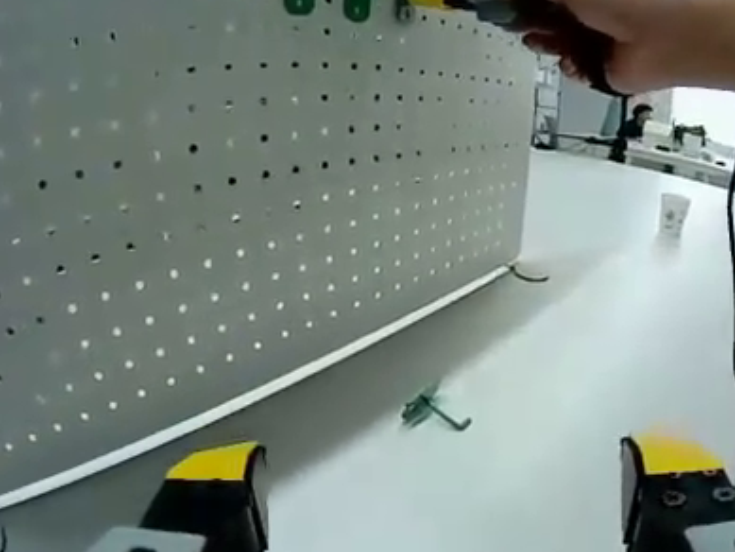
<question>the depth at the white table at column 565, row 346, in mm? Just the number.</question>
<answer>367</answer>
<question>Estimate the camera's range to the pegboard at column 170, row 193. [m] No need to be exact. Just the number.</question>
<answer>0.23</answer>
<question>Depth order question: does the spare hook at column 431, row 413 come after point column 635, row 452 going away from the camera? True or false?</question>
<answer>True.</answer>
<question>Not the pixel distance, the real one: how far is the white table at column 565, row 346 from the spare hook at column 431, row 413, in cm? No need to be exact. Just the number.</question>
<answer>17</answer>
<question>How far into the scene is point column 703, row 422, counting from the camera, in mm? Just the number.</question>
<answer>235</answer>
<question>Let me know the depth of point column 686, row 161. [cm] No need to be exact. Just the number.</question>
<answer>244</answer>
